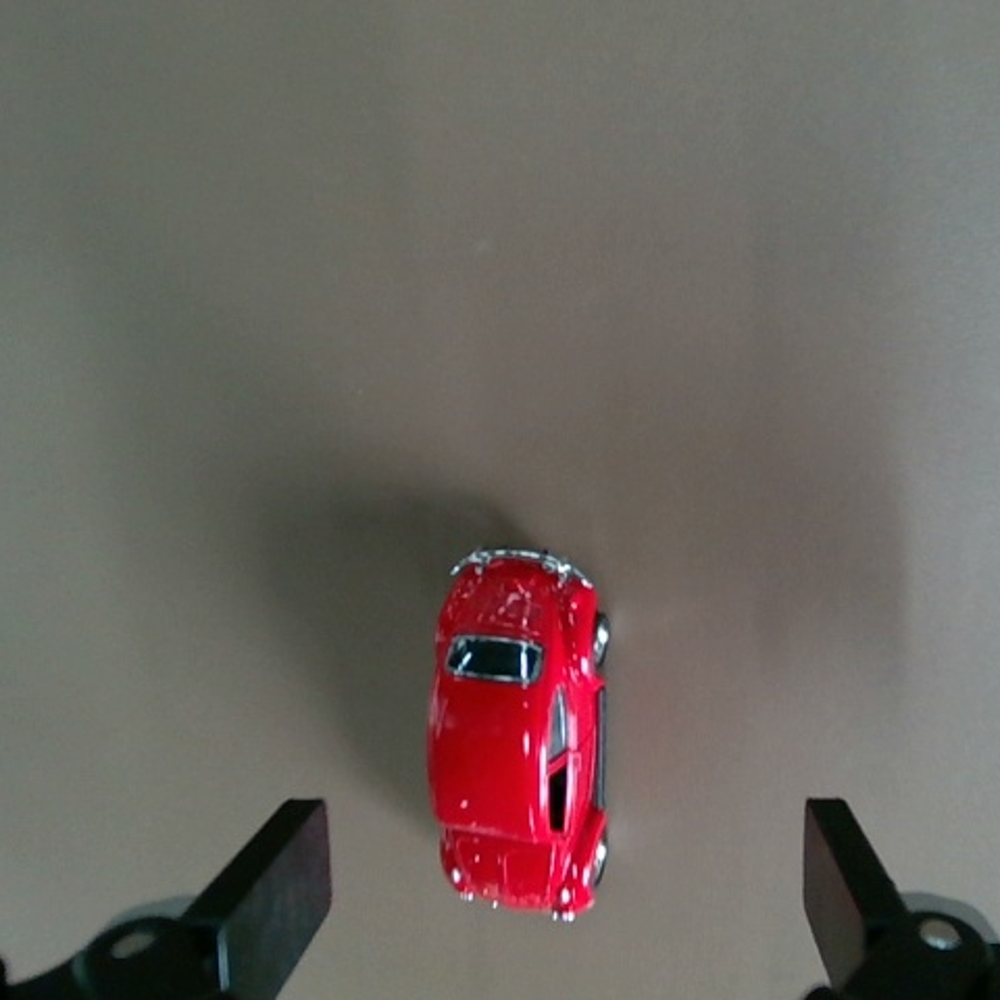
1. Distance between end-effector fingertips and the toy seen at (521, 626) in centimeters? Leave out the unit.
5.2
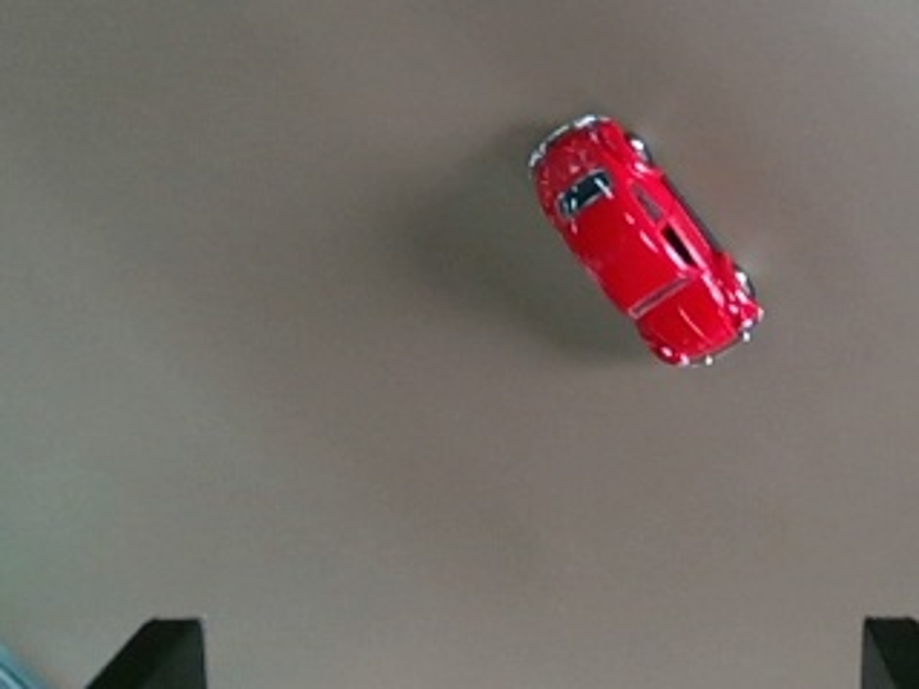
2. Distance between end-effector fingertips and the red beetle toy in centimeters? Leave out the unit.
26.1
